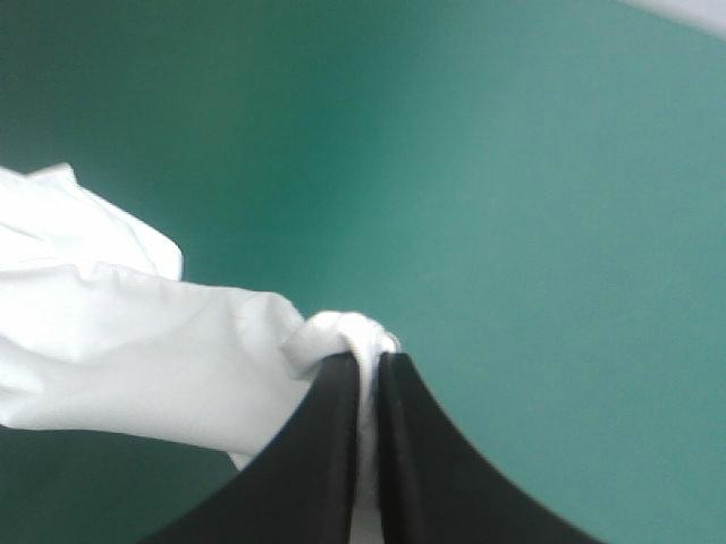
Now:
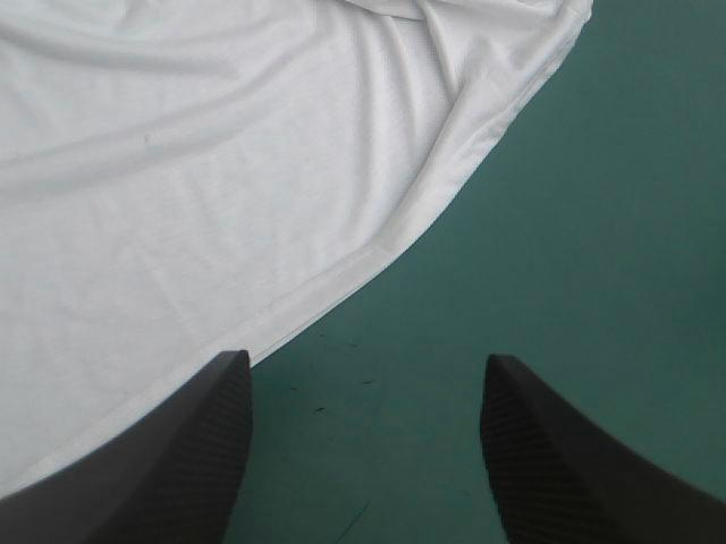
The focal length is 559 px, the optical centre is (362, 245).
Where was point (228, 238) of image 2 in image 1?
out of view
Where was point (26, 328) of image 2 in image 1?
out of view
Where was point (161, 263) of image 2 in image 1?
out of view
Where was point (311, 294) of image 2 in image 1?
out of view
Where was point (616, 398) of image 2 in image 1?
out of view
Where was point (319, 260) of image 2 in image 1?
out of view
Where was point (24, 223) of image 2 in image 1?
out of view
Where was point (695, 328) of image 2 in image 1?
out of view
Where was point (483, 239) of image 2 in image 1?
out of view
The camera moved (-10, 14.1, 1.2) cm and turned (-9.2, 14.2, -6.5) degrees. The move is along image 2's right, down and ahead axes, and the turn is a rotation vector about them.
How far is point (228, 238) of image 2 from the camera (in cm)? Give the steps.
In image 1: out of view, so can't triangulate
Depth by eye ≈ 33.1 cm
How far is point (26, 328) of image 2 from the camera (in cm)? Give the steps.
In image 1: out of view, so can't triangulate
Depth by eye ≈ 29.9 cm
